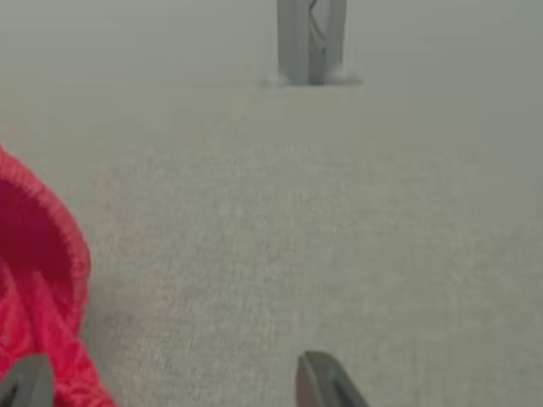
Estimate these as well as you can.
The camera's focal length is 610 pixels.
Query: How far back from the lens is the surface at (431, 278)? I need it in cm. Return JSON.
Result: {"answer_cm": 26.5}
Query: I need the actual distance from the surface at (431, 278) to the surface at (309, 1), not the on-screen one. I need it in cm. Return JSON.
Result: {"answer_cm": 50.2}
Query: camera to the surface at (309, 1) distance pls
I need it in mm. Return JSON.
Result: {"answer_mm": 705}
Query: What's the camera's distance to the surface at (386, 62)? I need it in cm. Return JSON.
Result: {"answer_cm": 73.9}
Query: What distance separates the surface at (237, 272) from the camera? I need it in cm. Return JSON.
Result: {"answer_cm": 26.8}
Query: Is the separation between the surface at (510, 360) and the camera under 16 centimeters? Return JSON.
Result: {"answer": false}
